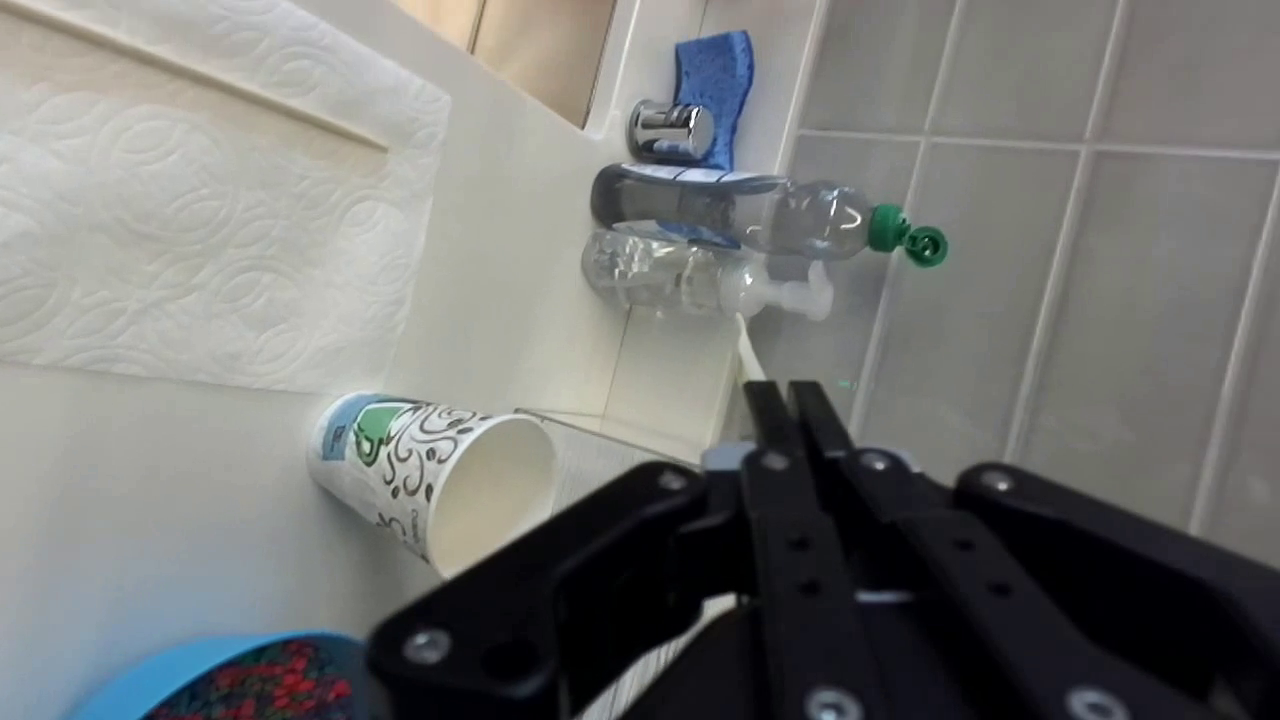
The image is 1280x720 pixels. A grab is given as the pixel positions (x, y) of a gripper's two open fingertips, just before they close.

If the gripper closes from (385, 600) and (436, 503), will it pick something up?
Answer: Yes

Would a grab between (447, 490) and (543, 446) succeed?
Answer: Yes

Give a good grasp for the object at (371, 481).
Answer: [[414, 558], [503, 405]]

